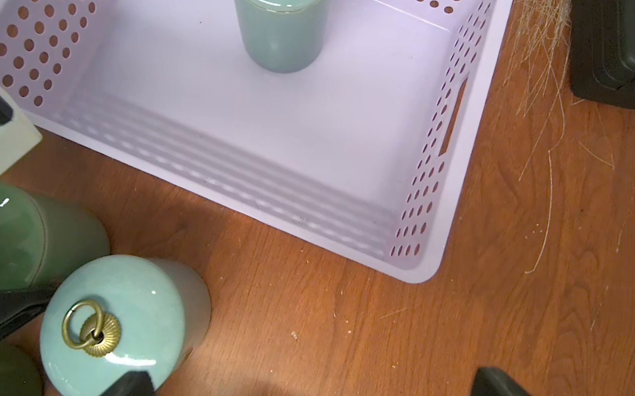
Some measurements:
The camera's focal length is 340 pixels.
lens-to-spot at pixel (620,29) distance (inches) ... 11.7
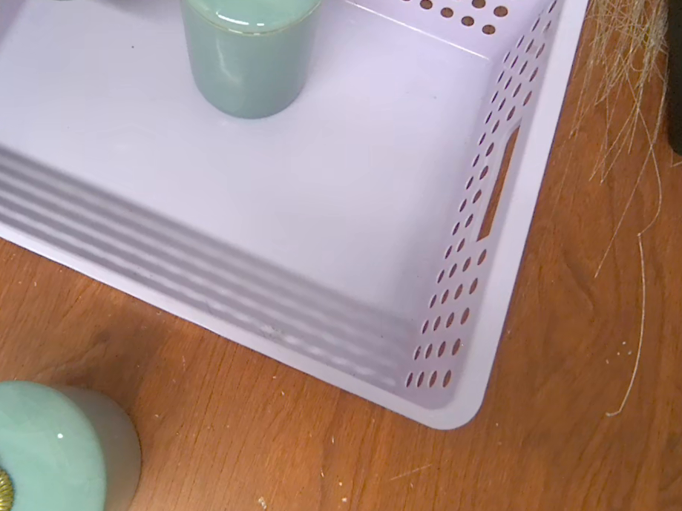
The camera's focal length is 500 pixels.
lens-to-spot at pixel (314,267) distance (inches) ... 12.1
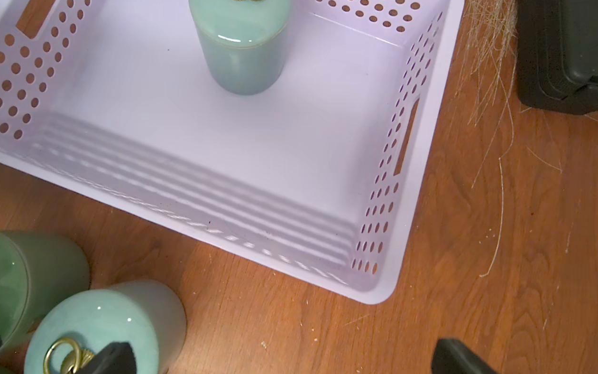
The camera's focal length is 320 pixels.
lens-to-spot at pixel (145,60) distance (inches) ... 12.1
